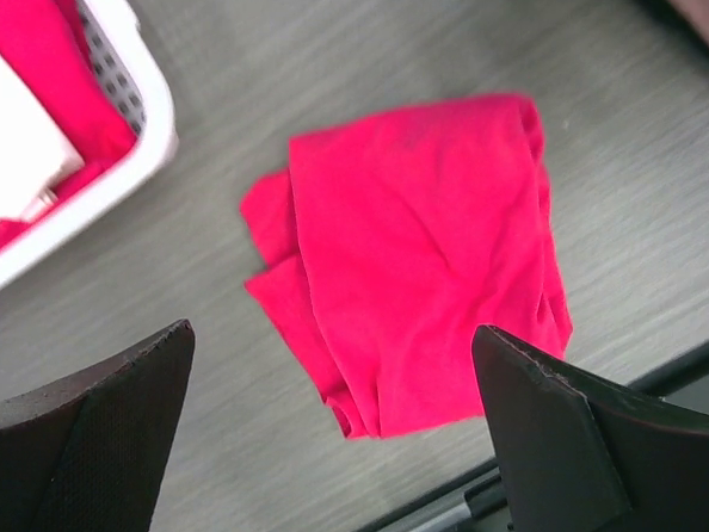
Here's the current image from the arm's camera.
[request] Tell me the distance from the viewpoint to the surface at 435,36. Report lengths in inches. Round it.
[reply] It's roughly 12 in from the lens.
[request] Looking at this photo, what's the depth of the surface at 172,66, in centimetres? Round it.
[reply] Estimated at 32 cm.
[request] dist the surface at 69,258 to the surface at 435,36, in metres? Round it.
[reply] Around 0.30 m.
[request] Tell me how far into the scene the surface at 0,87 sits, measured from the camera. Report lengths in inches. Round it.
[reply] The camera is 11 in from the surface at 0,87.
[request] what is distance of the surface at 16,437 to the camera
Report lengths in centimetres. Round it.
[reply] The camera is 6 cm from the surface at 16,437.
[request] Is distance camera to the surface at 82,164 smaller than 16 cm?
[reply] No
